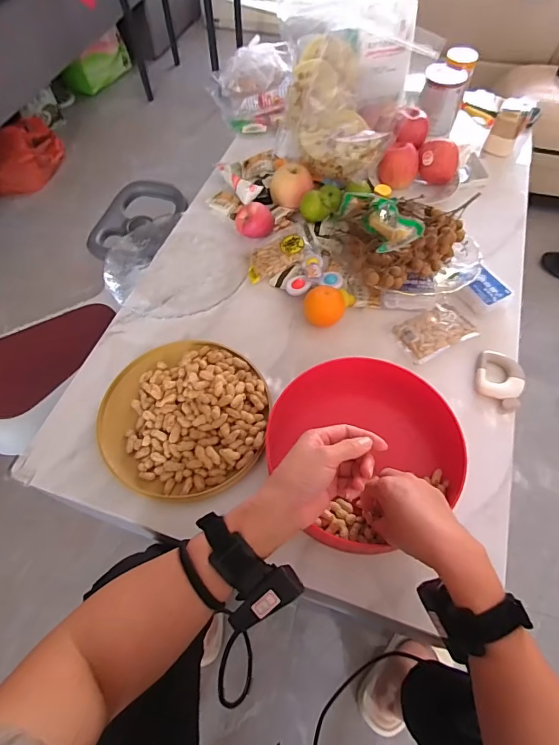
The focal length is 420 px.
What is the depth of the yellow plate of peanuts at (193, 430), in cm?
58.0
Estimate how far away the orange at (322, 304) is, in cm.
66.9
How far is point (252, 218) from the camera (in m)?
0.734
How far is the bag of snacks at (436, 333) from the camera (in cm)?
67.5
